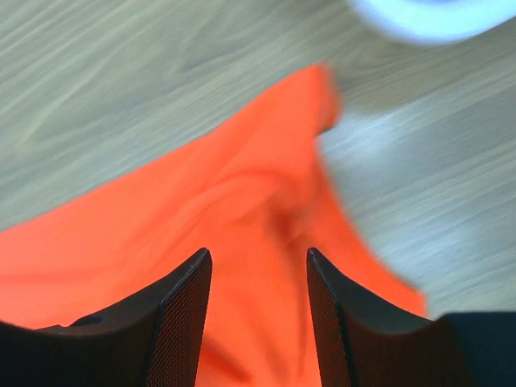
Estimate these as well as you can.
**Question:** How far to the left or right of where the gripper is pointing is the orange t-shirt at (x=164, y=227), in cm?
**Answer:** 7.3 centimetres left

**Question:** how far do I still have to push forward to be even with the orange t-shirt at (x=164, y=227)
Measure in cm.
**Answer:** approximately 7.5 centimetres

